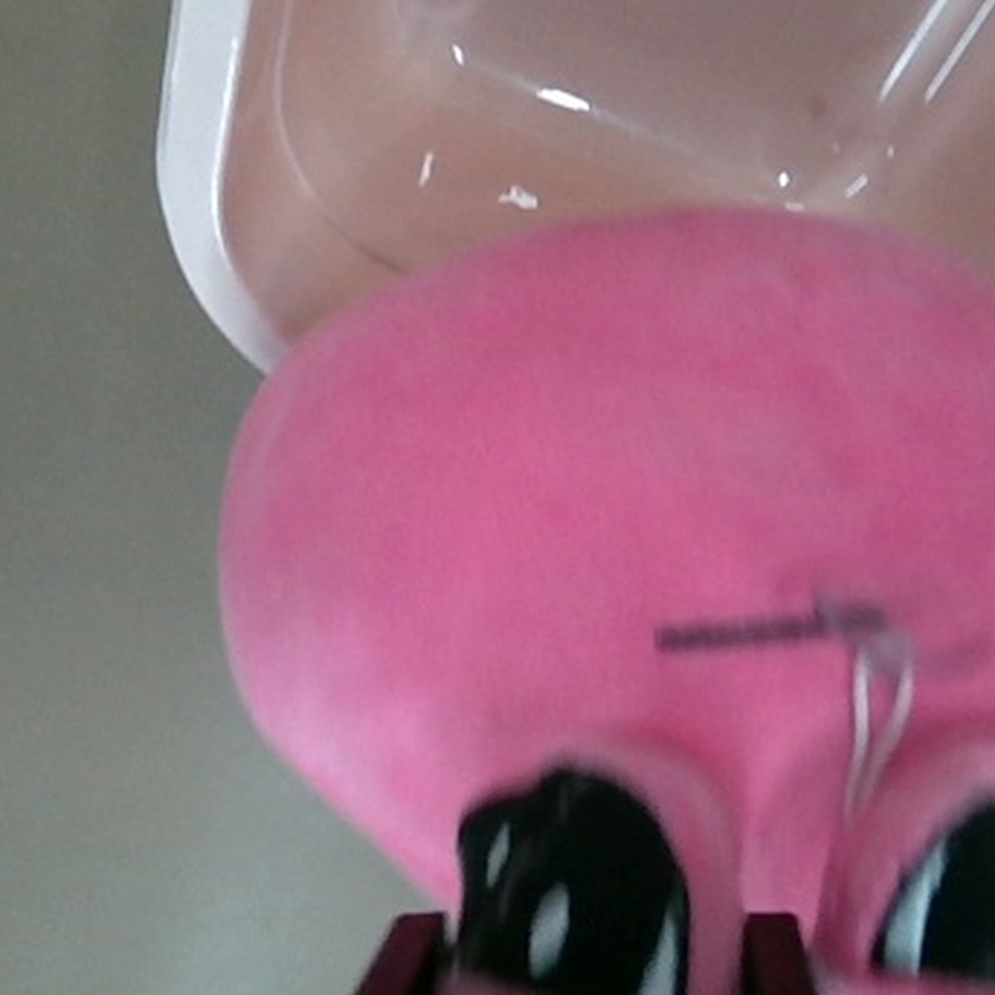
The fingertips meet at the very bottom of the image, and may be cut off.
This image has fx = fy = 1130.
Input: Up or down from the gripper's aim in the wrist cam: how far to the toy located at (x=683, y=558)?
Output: Up by 2.3 in
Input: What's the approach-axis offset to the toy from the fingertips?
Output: Approx. 0.9 in
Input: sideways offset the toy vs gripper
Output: Right by 0.5 in
